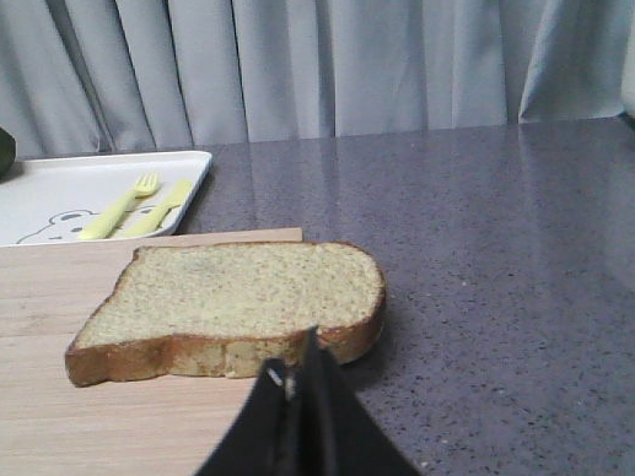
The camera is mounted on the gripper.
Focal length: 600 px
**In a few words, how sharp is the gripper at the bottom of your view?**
Blurry and out of focus.

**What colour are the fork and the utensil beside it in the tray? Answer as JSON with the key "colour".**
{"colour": "pale yellow"}

**Camera-to-cutting board seen at (10, 410) range? Round it.**
Roughly 0.25 metres

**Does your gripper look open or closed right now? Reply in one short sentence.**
The dark gripper tips look closed together.

**Now find how far the bread seen at (237, 308) is from the cutting board seen at (10, 410). Round it.**
Roughly 0.10 metres

